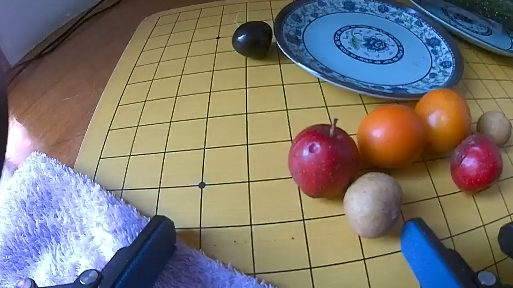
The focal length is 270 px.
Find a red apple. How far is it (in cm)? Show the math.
Pixel: (324, 156)
Endpoints: (295, 182), (352, 139)
Size in the image = √((352 - 295)² + (182 - 139)²) = 71 px
Real size ≈ 3.0 cm
Distance from the camera = focal length × real size / size in the image = 270 × 3.0 / 71 = 11.4 cm
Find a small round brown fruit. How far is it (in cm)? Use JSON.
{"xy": [493, 124], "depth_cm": 12.7}
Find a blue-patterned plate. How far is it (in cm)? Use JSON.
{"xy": [368, 44], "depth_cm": 19.3}
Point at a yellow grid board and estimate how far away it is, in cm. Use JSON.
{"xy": [192, 128], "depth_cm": 15.0}
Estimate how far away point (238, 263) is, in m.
0.10
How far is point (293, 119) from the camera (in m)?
0.15
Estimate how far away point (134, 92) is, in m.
0.17
